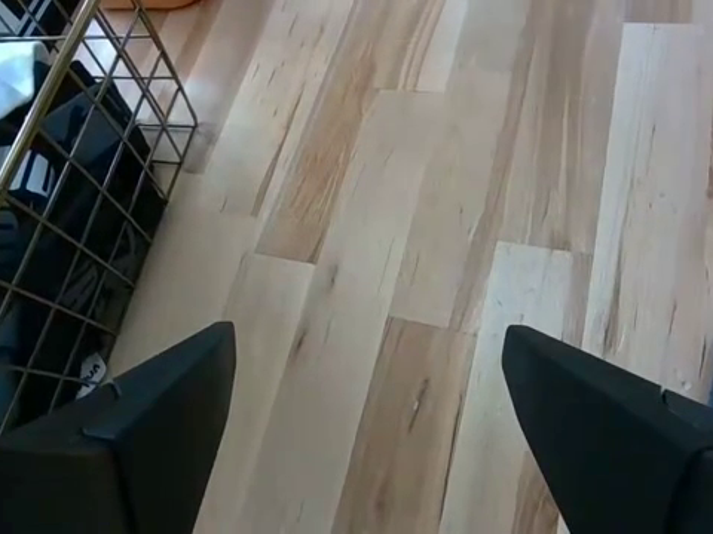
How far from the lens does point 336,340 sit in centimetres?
24.4

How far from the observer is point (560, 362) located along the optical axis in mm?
87

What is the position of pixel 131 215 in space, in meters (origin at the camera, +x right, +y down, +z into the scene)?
(-0.127, -0.029, 0.263)

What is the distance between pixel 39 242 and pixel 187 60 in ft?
0.654

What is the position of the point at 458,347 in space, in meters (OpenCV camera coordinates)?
(0.048, 0.039, 0.232)

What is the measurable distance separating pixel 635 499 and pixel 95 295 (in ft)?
0.801

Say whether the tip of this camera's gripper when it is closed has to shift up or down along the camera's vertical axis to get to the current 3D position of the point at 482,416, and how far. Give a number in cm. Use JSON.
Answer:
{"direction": "down", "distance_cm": 4.7}

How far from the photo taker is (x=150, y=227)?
283 mm

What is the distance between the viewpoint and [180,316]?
266 millimetres

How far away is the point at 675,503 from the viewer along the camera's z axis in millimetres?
63

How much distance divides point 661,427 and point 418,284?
18.3 centimetres

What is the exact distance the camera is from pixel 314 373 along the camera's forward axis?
0.239 m

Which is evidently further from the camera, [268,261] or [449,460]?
[268,261]

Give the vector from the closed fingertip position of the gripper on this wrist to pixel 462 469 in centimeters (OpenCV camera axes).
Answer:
(4.3, 6.9, 10.2)

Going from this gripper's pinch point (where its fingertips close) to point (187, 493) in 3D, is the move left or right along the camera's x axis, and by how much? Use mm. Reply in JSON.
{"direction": "left", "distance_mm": 32}

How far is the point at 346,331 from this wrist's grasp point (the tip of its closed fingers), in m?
0.135

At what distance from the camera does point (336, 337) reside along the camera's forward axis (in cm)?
24.4

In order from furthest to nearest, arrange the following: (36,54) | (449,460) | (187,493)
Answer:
(36,54) > (449,460) > (187,493)

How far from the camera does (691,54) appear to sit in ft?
0.878

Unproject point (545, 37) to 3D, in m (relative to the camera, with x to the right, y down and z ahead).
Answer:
(0.111, -0.135, 0.290)

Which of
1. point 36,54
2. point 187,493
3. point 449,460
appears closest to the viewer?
point 187,493

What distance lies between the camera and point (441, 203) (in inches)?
10.29

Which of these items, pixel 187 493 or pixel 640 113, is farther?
pixel 640 113

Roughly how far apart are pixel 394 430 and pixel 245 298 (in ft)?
0.346

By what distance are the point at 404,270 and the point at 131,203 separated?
0.496 feet

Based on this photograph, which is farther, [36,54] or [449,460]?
[36,54]

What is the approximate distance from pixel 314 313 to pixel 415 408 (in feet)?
0.228
